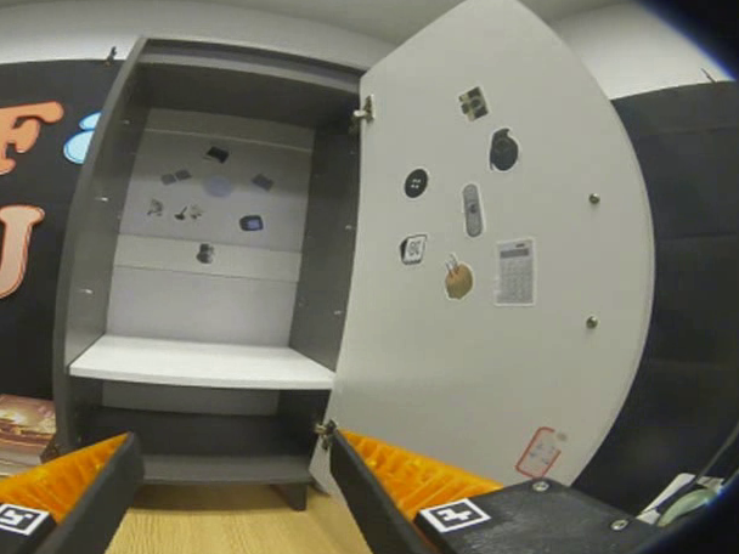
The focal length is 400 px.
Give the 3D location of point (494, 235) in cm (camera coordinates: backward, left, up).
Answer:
(-30.6, -10.4, 3.8)

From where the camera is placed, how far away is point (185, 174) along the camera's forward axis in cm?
59.3

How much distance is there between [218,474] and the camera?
1.447 feet

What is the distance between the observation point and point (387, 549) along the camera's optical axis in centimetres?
8.0

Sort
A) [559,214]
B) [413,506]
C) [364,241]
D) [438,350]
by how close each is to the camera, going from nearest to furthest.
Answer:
[413,506], [559,214], [438,350], [364,241]

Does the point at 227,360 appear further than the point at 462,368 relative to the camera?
Yes

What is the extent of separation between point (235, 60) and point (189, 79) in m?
0.082

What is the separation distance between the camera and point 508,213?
29.3 cm

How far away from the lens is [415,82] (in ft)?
1.320

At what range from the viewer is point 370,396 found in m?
0.424

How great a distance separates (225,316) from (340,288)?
0.239 metres

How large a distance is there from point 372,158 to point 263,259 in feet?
0.983

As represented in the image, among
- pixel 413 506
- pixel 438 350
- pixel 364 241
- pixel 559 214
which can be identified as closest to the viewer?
pixel 413 506

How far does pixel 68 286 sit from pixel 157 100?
41.2 centimetres

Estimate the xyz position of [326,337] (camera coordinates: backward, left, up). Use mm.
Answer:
(-550, 60, -97)

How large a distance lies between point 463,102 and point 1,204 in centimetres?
89.7

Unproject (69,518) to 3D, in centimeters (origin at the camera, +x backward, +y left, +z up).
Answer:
(-5.5, 6.5, -6.8)

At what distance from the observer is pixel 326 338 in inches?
21.64

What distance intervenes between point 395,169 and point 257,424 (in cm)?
53.2

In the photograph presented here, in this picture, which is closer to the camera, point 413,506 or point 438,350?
point 413,506

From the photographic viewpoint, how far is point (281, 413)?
0.670 m

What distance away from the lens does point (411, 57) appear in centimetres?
40.8

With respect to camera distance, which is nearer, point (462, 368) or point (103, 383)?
point (462, 368)
